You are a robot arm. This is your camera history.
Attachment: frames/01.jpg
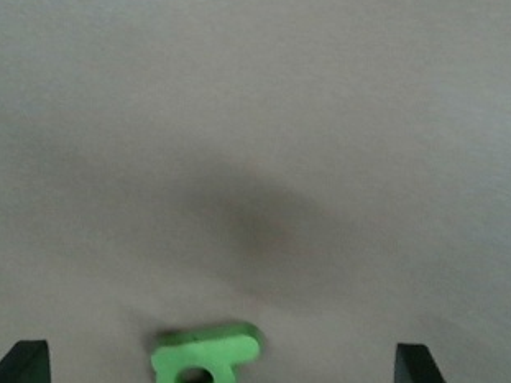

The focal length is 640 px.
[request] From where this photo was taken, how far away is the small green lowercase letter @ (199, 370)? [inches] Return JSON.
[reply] {"result_in": 8.0}
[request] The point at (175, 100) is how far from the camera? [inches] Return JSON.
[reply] {"result_in": 7.2}
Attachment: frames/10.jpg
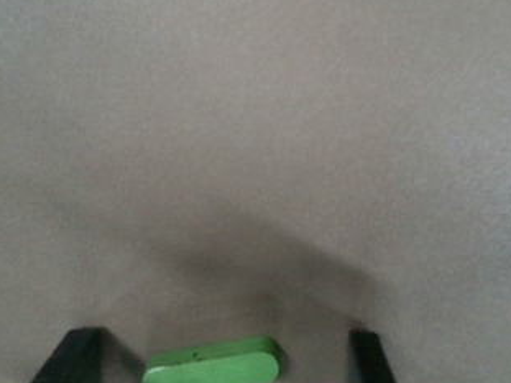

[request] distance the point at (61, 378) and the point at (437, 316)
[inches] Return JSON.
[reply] {"result_in": 3.4}
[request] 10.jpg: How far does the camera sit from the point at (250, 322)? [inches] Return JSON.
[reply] {"result_in": 6.1}
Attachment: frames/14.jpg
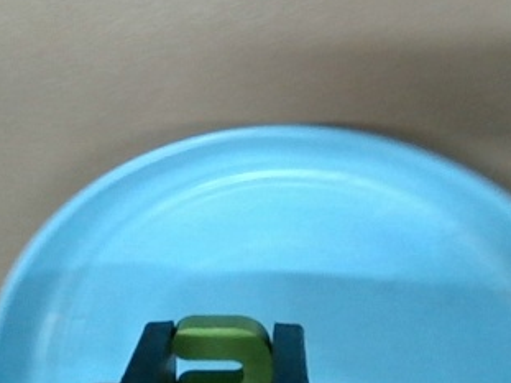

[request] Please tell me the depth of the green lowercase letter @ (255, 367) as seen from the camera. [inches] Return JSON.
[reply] {"result_in": 6.2}
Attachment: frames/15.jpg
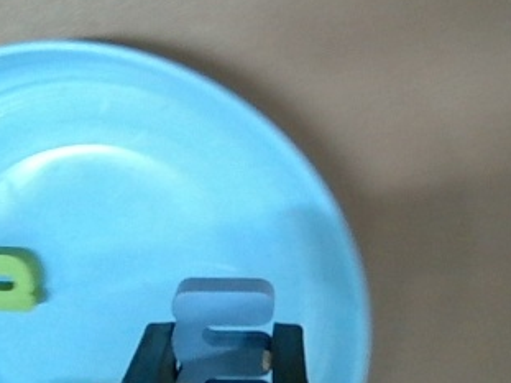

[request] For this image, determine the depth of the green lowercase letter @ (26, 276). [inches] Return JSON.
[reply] {"result_in": 9.4}
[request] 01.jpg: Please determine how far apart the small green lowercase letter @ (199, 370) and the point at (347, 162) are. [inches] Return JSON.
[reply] {"result_in": 3.1}
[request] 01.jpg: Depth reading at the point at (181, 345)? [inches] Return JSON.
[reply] {"result_in": 7.7}
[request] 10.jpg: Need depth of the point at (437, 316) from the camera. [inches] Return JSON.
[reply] {"result_in": 6.1}
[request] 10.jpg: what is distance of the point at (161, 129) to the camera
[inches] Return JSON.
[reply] {"result_in": 5.8}
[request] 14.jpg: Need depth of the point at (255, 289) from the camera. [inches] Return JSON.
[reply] {"result_in": 8.2}
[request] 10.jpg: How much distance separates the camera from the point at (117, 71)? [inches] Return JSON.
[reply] {"result_in": 5.7}
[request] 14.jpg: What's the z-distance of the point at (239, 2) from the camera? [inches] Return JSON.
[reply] {"result_in": 7.5}
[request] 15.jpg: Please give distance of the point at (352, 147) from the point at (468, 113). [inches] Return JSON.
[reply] {"result_in": 1.6}
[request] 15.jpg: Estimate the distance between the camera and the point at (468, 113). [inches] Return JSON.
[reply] {"result_in": 8.5}
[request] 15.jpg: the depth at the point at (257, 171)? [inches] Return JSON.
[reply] {"result_in": 8.7}
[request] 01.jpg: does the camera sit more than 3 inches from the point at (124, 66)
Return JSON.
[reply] {"result": true}
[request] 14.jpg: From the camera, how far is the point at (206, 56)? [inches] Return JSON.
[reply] {"result_in": 7.7}
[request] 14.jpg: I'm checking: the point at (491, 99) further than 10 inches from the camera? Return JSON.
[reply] {"result": false}
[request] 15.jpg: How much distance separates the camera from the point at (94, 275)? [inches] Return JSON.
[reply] {"result_in": 9.6}
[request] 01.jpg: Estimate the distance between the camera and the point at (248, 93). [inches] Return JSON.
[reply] {"result_in": 7.2}
